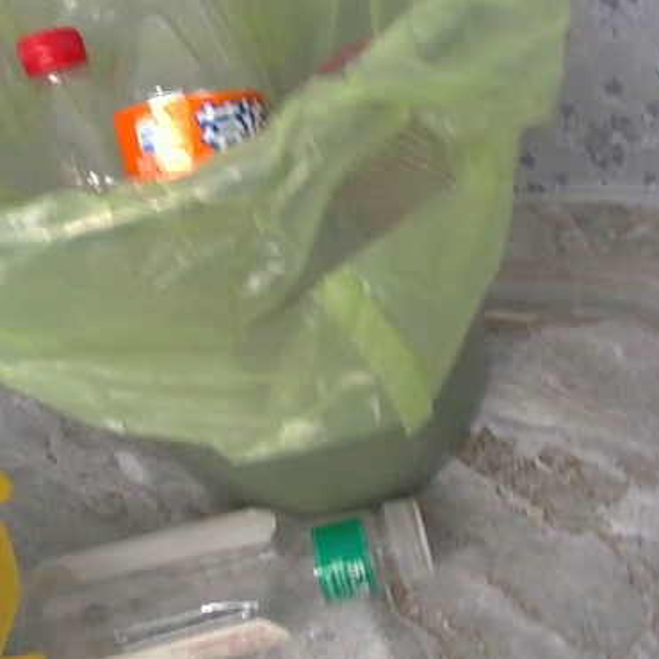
Is the width of the green label above 40 millimetres? True or false?
False.
Distance of the green bag from the lens? A rough figure will do.
Depth: 200 millimetres.
Could you tell me how far apart the green bag at pixel (264, 307) and the red cap at pixel (47, 52) really are? A rough figure will do.
Roughly 220 millimetres in a straight line.
